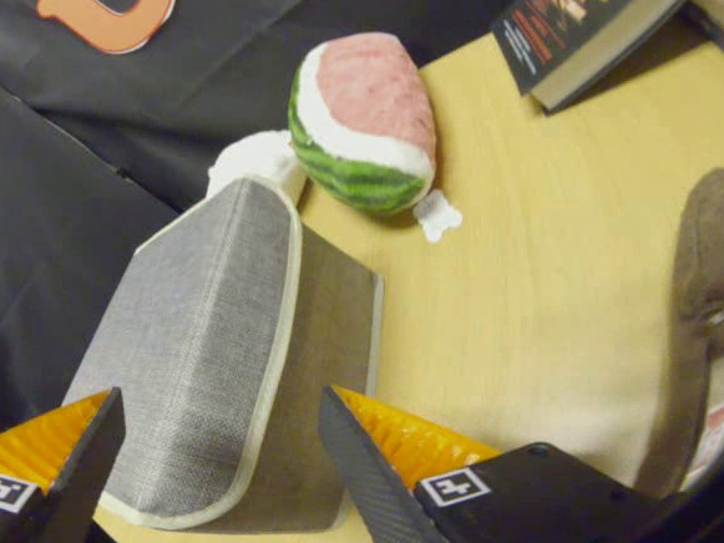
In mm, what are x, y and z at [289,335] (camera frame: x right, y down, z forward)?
(-42, 45, 238)

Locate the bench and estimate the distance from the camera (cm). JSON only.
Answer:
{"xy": [546, 306], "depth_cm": 27.5}

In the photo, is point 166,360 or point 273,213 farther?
point 273,213

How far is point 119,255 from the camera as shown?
905 millimetres

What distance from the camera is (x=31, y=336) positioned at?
74.6 centimetres

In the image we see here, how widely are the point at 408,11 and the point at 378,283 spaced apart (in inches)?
20.45

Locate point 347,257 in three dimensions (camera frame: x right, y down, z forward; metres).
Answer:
(-0.012, -0.013, 0.333)

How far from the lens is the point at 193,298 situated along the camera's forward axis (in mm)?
213

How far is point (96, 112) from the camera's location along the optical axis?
74.9 centimetres

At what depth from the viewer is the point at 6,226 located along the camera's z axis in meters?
0.699

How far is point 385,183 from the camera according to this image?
0.351 meters

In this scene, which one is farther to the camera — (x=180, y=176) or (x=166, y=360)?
(x=180, y=176)

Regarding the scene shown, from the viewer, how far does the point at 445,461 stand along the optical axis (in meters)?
0.102

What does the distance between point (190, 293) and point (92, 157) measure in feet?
3.071

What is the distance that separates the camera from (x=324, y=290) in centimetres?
29.2

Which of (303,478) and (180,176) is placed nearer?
(303,478)

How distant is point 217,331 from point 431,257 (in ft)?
0.742

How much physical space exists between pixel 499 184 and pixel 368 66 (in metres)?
0.203
